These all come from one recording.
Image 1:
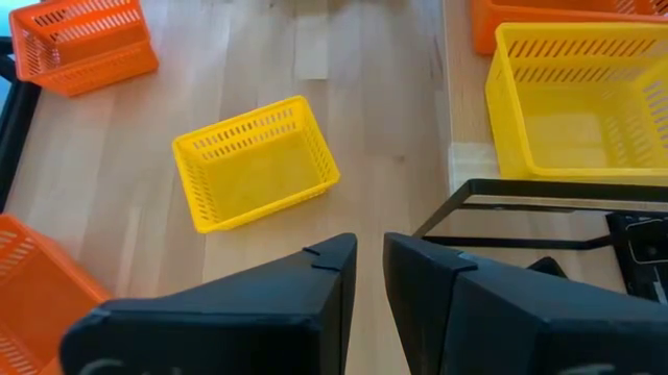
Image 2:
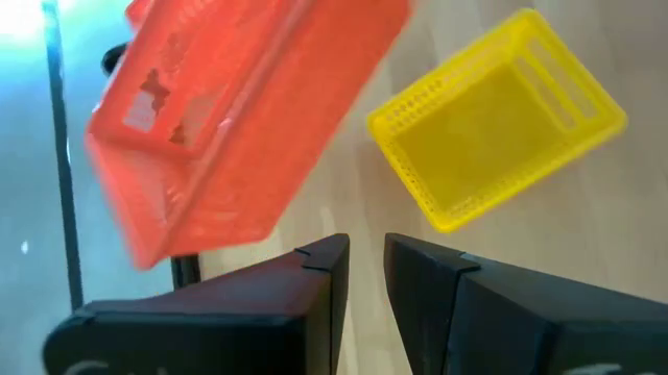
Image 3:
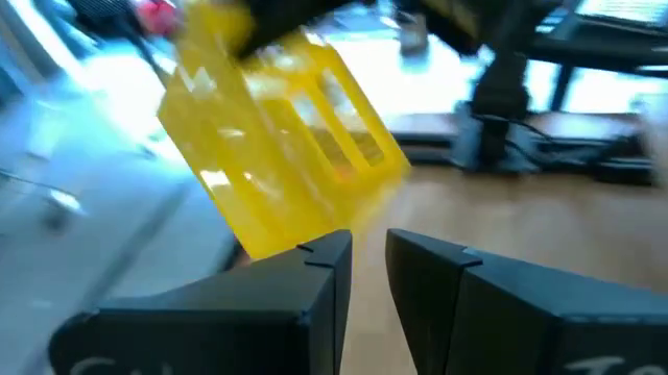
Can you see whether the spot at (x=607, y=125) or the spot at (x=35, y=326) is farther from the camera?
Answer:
spot at (x=35, y=326)
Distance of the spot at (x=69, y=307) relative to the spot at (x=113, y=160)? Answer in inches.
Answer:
49.4
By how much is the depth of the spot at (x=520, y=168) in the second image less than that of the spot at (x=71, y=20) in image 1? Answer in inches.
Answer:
6.0
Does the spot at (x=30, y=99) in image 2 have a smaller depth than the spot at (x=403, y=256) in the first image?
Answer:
No.
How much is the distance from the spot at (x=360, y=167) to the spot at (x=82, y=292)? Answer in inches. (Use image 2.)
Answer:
61.0
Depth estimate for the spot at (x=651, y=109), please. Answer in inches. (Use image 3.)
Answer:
15.7
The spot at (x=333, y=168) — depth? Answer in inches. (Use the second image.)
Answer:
13.6
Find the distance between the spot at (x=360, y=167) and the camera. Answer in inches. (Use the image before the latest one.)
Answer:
13.3
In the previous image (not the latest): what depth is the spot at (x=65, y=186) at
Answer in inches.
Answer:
57.6
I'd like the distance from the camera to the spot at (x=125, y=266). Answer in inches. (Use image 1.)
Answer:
14.6
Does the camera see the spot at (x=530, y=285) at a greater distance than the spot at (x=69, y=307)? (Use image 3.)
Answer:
No.
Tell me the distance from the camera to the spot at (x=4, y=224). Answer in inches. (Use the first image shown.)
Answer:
13.2
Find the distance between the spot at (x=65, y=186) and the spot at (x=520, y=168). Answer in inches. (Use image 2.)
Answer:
70.3
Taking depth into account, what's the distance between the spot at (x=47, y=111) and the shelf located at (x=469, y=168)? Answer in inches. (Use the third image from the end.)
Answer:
20.4
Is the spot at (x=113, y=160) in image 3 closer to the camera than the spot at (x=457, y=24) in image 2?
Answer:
No.
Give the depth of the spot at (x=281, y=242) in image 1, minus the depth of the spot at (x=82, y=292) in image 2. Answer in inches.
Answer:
-38.8
